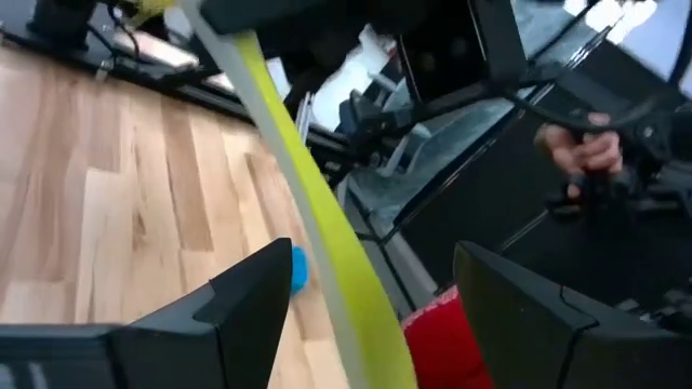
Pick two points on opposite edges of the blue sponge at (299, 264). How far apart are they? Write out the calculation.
Actual size ≈ 5.8 cm
Endpoints: (299, 291), (300, 248)
Apparent size = √((300 - 299)² + (291 - 248)²) = 43 px
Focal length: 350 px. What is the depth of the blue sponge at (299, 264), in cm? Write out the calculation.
Distance = focal length × actual size / apparent size = 350 × 5.8 / 43 = 47.2 cm
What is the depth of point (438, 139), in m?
2.300
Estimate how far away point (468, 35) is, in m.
0.162
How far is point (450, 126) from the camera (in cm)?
226.2
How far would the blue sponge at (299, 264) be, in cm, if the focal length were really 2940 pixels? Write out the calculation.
Distance = focal length × actual size / apparent size = 2940 × 5.8 / 43 = 396.6 cm
